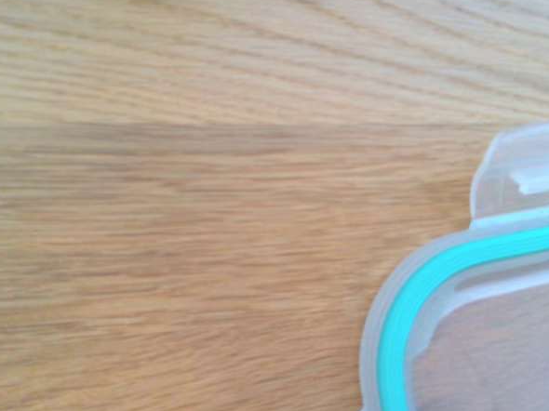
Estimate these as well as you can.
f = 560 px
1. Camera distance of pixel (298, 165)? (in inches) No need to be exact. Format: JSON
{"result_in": 6}
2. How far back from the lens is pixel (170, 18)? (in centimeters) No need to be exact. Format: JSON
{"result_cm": 14}
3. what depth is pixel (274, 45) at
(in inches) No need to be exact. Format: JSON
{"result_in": 6}
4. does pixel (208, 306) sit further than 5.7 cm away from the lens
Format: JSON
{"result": true}
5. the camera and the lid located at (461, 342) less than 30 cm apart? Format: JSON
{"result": true}
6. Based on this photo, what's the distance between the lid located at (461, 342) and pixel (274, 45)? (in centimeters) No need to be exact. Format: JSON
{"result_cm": 10}
